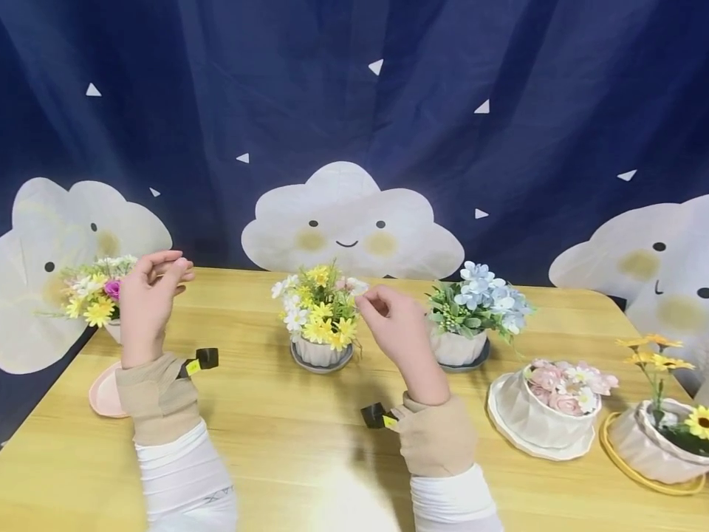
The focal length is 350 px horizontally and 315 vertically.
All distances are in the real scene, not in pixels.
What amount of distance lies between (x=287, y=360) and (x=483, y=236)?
0.447 metres

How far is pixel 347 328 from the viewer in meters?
0.485

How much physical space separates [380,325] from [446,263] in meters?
0.396

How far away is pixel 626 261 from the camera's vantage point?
715mm

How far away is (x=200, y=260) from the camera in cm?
77.8

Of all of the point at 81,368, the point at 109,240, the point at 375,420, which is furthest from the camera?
the point at 109,240

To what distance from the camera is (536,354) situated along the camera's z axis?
0.631 m

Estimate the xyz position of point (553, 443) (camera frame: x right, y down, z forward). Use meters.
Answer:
(0.259, 0.259, 0.487)

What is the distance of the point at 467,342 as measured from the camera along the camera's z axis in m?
0.570

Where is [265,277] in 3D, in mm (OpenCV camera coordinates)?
(-203, 29, 775)

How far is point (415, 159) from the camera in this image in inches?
23.62

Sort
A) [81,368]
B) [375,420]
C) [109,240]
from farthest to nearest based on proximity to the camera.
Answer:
[109,240]
[81,368]
[375,420]

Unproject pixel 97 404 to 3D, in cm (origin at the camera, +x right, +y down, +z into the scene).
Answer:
(-38.7, 23.2, 48.5)

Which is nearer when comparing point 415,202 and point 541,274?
point 415,202

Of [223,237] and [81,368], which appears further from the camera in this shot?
[223,237]

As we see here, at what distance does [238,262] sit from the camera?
770mm

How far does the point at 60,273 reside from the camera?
1.720 ft

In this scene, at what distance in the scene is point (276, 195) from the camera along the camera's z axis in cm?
64.6

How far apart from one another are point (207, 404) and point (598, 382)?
21.10 inches

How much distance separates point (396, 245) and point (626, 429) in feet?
1.484

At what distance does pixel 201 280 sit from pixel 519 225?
2.208 feet

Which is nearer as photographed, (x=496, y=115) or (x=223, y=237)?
(x=496, y=115)

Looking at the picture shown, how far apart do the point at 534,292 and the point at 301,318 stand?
538 mm
